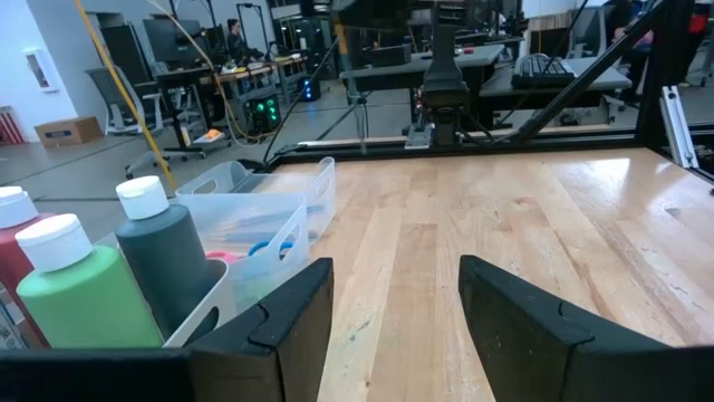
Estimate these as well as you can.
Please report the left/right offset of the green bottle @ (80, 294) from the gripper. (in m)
Left: 0.160 metres.
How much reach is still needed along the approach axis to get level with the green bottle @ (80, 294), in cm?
Roughly 6.7 centimetres.
